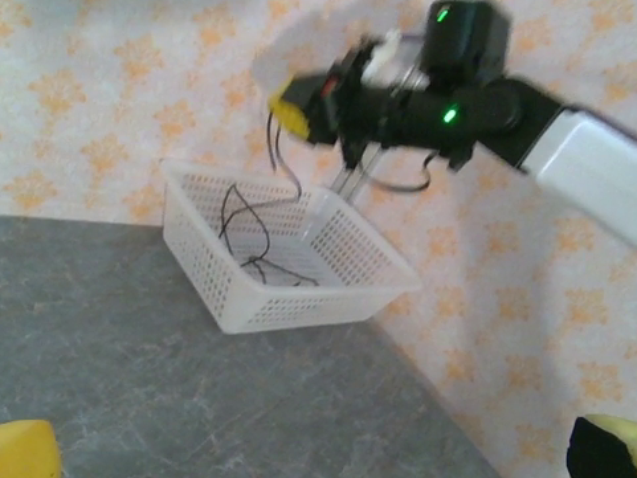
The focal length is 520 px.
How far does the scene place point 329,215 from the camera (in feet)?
2.922

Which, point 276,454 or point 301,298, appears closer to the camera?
point 276,454

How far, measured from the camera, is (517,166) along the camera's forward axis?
1.314ft

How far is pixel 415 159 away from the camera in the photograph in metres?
0.842

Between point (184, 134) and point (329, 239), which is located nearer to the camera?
point (184, 134)

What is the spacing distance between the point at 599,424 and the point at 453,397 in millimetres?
742

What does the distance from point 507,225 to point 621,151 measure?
39.3 cm

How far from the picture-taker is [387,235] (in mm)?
877

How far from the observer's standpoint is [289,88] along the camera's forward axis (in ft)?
1.669

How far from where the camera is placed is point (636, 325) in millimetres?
627

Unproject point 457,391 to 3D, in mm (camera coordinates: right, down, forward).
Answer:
(207, 228, 778)

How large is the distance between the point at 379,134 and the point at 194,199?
34.3cm

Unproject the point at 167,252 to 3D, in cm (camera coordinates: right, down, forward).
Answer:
(-20.3, 1.8, 69.4)

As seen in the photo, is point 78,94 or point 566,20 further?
point 566,20

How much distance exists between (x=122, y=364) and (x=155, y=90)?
31.9 centimetres

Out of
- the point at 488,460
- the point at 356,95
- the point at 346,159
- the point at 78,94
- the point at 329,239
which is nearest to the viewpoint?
the point at 356,95

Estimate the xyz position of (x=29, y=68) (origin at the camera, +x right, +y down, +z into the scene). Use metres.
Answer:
(-0.290, -0.172, 0.515)

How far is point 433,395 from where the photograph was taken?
2.632ft

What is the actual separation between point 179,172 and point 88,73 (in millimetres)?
173

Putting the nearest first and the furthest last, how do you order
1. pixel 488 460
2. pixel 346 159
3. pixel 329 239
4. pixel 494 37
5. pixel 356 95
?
pixel 494 37 < pixel 356 95 < pixel 346 159 < pixel 488 460 < pixel 329 239

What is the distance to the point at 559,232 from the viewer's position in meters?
0.692

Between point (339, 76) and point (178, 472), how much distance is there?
0.371 meters

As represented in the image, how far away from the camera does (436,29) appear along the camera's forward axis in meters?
0.443
